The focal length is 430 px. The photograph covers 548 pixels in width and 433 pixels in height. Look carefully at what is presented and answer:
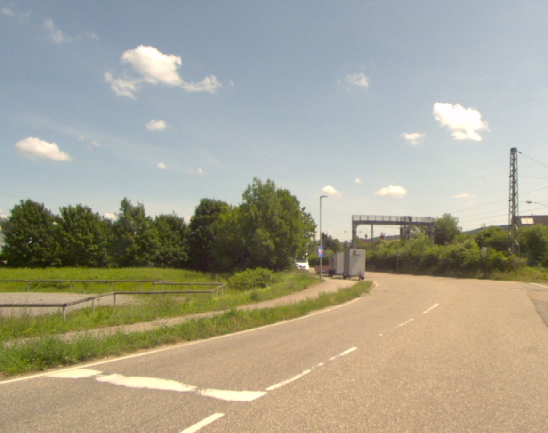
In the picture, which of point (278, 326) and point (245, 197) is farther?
point (245, 197)

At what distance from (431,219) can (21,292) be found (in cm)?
6330

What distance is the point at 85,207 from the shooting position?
66.5 metres

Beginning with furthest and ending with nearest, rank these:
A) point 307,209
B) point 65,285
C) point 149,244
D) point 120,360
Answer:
point 149,244
point 307,209
point 65,285
point 120,360

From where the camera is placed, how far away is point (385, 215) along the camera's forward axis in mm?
76603

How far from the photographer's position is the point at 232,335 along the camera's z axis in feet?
34.6

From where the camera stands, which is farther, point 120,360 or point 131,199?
point 131,199

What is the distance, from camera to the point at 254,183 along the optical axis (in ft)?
145

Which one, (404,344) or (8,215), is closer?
(404,344)

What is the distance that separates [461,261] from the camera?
35575mm

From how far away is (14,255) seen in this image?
69.0 m

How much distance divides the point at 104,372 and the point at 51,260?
237 feet

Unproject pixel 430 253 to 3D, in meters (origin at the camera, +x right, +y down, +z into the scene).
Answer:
(16.13, 3.71, 41.47)

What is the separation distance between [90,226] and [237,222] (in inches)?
1126

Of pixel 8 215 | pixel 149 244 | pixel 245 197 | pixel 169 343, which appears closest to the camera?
pixel 169 343

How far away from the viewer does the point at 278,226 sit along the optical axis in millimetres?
42810

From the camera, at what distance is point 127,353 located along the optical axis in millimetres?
8464

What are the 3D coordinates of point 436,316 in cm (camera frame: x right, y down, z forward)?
(506, 307, 1235)

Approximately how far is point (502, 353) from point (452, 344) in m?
1.25

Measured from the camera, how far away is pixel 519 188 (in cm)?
3258

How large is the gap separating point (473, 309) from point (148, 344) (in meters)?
10.5

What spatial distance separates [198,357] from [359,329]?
416 centimetres

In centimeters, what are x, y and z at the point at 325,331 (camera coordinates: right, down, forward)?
(138, 293, 1066)
